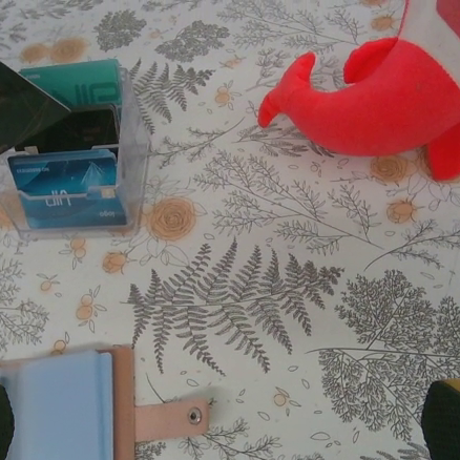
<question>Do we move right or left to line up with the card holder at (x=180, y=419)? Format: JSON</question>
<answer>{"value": "left"}</answer>
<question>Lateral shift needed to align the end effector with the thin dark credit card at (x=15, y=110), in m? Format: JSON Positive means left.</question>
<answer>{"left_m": 0.123}</answer>
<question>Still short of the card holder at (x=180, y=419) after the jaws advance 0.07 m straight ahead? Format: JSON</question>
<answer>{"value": true}</answer>
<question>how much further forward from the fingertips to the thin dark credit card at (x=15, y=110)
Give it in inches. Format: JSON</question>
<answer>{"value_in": 7.7}</answer>
